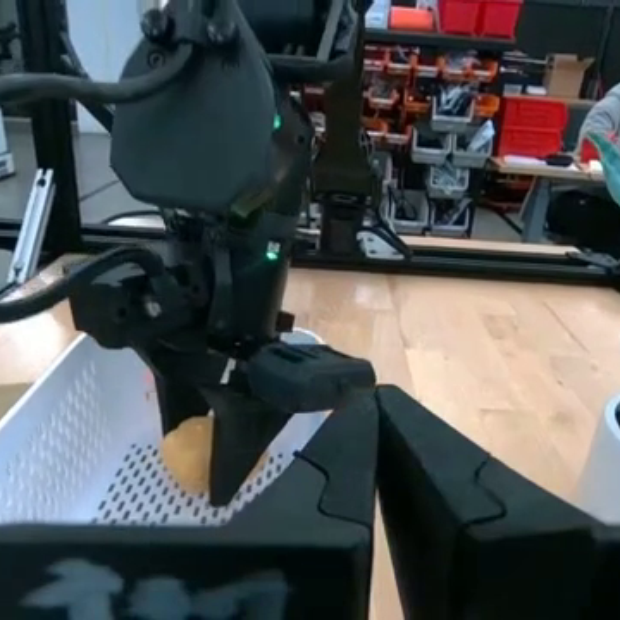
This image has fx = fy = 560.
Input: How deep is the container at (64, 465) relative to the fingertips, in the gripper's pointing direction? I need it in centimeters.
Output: 15.8
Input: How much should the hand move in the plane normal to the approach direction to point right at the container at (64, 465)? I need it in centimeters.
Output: left by 14.8; down by 13.0
